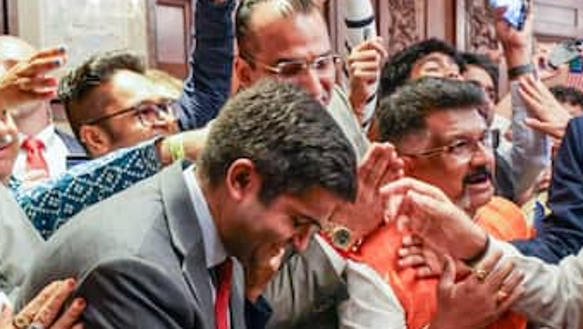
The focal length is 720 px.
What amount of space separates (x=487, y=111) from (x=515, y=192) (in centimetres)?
107

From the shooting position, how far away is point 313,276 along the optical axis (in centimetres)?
153

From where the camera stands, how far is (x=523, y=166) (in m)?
3.01

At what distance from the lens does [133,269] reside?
105cm

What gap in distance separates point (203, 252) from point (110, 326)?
0.21 m

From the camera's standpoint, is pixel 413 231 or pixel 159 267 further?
pixel 413 231

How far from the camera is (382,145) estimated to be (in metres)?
1.56

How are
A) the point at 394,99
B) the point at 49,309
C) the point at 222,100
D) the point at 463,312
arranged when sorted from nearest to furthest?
the point at 49,309, the point at 463,312, the point at 394,99, the point at 222,100

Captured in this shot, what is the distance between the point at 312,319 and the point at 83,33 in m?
2.61

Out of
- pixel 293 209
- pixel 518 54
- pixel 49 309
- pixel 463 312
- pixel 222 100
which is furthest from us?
pixel 518 54

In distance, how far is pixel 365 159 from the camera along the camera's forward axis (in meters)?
1.58

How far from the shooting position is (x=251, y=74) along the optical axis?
1943 millimetres

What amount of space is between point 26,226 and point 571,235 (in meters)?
1.45

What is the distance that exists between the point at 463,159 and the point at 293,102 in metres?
0.69

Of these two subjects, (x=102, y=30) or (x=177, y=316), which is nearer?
(x=177, y=316)

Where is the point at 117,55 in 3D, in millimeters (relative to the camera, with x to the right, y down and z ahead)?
(-550, -342, 2219)

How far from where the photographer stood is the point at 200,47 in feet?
7.17

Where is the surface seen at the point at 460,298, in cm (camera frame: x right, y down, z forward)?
(34, 27, 150)

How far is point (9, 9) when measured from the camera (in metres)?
3.52

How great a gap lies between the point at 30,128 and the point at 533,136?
1952 mm

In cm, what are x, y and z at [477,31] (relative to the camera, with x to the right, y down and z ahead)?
(137, -99, 565)

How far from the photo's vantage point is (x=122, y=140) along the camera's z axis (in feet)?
6.87
